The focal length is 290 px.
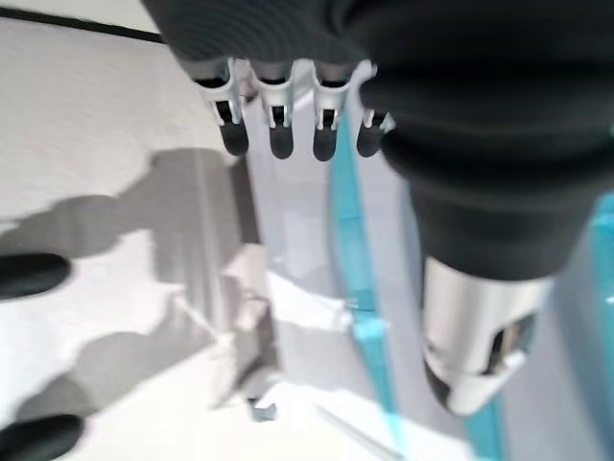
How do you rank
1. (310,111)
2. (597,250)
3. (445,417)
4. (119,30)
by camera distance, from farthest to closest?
(119,30)
(310,111)
(445,417)
(597,250)

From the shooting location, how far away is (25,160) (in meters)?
0.492

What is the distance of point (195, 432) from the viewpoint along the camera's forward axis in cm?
57.6

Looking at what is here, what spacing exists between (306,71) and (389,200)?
229 mm

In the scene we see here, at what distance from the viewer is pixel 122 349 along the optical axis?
52.5 cm

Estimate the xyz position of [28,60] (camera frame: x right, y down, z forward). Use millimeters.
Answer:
(-459, -321, 496)

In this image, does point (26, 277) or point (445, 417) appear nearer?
point (445, 417)

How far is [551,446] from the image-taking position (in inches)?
8.76

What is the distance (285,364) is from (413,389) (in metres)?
0.280

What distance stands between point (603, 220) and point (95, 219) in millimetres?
653

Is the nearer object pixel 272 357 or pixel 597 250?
pixel 597 250

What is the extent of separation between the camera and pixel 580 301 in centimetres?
20.0

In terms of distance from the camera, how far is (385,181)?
0.307 metres

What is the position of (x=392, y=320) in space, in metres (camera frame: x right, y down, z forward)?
(0.099, 0.073, 0.325)

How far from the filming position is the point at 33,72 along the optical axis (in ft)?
1.635

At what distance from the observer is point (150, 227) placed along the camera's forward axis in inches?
22.25

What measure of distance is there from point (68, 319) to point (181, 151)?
361mm
